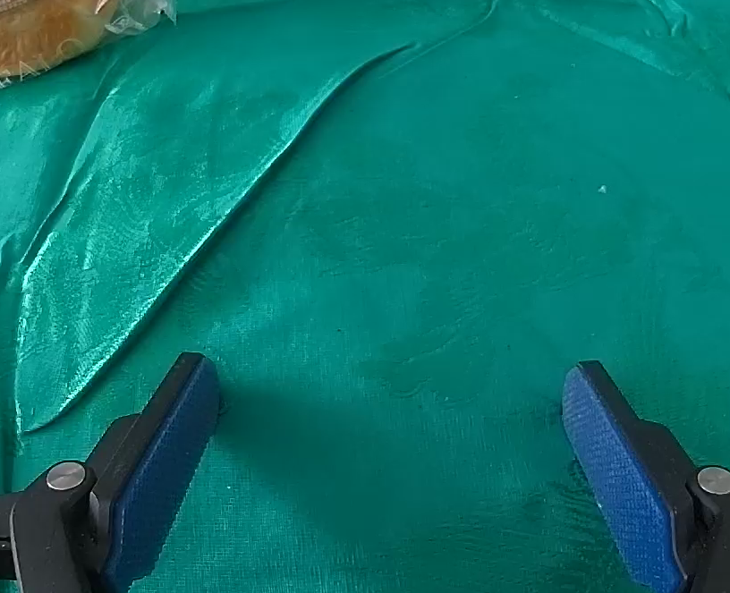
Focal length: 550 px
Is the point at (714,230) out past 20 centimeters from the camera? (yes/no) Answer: no
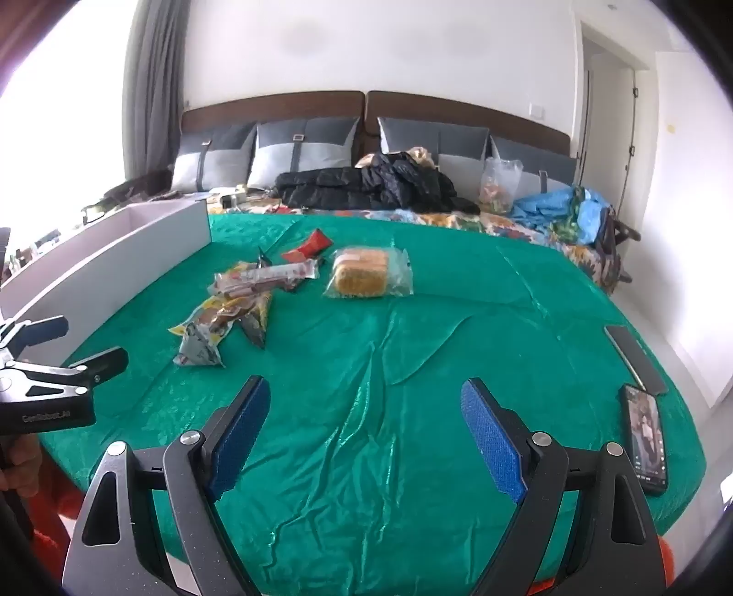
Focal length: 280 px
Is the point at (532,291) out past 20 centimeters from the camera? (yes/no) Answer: yes
